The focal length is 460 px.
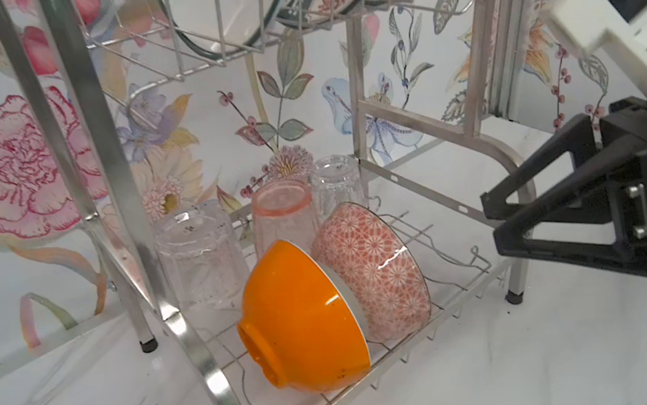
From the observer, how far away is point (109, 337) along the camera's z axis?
48.9 centimetres

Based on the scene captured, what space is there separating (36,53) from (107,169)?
0.982 ft

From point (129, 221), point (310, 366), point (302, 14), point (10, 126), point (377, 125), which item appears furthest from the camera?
point (377, 125)

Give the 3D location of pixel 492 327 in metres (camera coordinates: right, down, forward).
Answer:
(0.167, 0.116, 0.446)

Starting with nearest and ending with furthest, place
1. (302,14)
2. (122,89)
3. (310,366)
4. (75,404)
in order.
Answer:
(302,14) < (310,366) < (75,404) < (122,89)

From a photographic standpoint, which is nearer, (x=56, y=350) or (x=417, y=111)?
(x=56, y=350)

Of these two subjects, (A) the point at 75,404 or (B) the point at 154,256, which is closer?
(B) the point at 154,256

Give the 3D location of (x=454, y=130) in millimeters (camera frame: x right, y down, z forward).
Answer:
(125, -61, 449)

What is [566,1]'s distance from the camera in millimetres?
234

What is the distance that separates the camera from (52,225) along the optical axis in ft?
1.64

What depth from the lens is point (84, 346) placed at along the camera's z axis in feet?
1.58

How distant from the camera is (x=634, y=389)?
37.2 centimetres

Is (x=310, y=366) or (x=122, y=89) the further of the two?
(x=122, y=89)

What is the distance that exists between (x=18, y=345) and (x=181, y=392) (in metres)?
0.22

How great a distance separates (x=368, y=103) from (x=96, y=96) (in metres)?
0.36

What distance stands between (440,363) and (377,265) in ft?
0.48

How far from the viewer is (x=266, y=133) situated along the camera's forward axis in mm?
644

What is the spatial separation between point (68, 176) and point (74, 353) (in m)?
0.20

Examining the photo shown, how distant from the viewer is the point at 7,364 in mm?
495

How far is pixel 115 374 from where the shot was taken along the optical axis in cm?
44.4

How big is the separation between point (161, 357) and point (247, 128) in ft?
0.96

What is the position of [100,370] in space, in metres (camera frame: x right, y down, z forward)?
(-0.221, 0.158, 0.453)

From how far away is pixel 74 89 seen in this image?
0.21 m
